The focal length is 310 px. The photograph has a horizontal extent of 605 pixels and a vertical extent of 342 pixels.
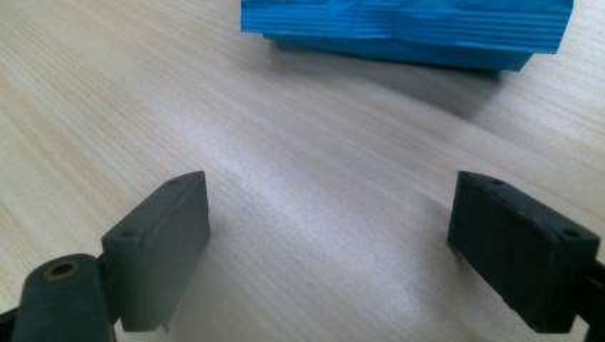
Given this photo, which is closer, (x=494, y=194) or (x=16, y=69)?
(x=494, y=194)

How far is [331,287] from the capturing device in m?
0.095

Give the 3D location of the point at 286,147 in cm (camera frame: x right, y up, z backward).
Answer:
(-0.6, 0.9, -11.9)

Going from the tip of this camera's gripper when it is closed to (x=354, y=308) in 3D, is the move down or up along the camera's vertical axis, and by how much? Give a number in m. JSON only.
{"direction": "down", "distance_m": 0.035}

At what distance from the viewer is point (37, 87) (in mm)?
136

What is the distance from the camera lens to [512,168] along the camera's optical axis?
0.113 meters

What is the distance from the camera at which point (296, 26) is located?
0.120 meters

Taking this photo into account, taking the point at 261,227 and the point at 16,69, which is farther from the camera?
the point at 16,69

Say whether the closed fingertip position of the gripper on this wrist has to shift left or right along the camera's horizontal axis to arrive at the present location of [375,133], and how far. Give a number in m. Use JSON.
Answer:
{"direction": "right", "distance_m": 0.020}

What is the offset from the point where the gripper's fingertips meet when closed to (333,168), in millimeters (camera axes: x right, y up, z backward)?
(3, 7, -2)

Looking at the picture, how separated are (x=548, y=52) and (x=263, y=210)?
0.342 ft

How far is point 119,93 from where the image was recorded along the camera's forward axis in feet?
0.438

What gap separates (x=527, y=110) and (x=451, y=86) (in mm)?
31

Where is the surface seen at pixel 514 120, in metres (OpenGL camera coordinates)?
(0.086, 0.020, -0.124)

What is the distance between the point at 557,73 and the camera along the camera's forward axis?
136 mm

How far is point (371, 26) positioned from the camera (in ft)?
0.385

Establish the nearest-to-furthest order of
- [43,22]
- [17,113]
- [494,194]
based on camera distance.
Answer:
[494,194] < [17,113] < [43,22]

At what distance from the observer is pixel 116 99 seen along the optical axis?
0.132 metres

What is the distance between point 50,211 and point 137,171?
0.102 ft

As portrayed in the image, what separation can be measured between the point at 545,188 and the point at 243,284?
0.359ft

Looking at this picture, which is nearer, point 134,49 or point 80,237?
point 80,237

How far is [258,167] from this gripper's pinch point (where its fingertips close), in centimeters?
2.6

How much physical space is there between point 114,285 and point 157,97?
0.309 feet

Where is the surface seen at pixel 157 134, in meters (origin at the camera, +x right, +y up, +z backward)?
(-0.057, 0.014, -0.123)

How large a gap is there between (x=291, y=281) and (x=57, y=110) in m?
0.121

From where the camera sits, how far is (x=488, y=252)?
7.5 centimetres

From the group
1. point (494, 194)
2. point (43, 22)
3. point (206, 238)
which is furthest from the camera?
point (43, 22)
